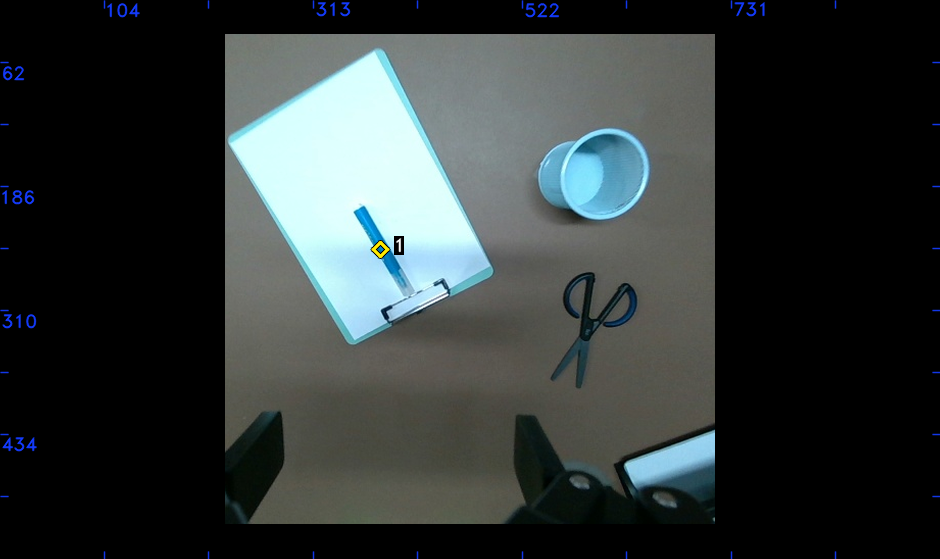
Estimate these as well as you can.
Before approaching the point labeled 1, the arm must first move 47 millimetres to the left and 59 millimetres up.
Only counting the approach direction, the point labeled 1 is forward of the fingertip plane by 348 millimetres.
